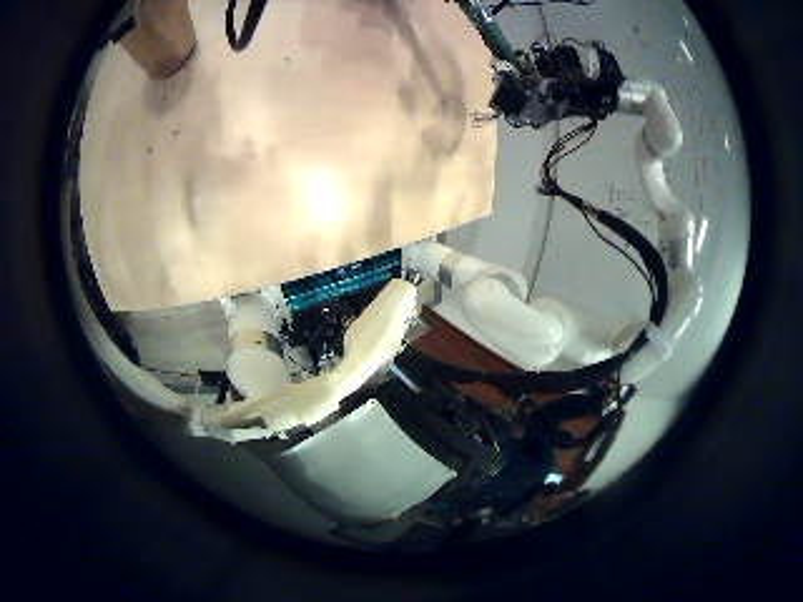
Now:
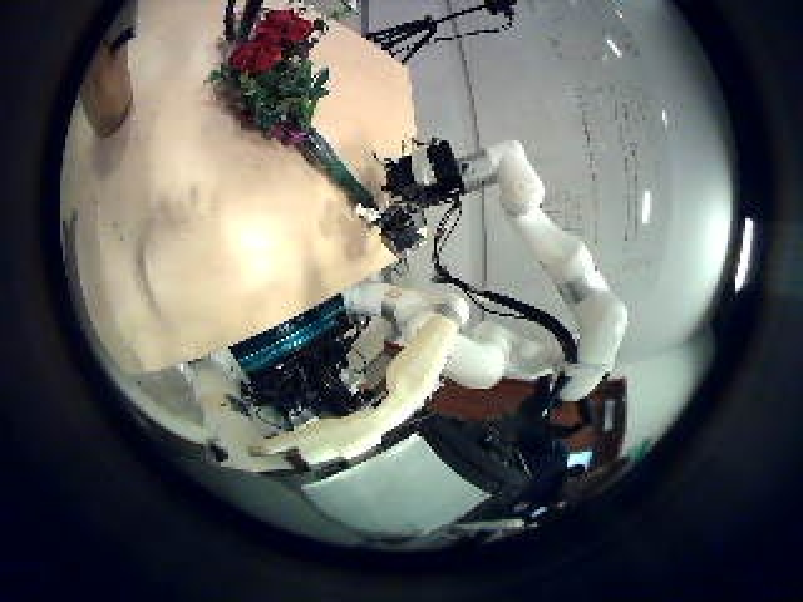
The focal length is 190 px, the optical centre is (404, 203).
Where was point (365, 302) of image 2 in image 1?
[422, 261]
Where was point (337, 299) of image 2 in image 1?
[395, 254]
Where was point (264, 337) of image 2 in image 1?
[315, 280]
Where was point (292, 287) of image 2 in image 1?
[357, 230]
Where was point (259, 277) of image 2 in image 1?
[326, 219]
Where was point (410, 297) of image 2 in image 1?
[469, 263]
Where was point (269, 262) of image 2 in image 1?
[338, 205]
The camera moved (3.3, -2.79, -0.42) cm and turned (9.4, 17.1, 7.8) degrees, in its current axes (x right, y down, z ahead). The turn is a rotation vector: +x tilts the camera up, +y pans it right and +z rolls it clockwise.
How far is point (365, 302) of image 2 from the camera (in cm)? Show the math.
Match in image 1: (422, 261)
Lens distortion: too large to triangulate
Depth ~ 46.0 cm
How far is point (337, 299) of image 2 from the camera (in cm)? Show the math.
Match in image 1: (395, 254)
Lens distortion: too large to triangulate
Depth ~ 46.2 cm
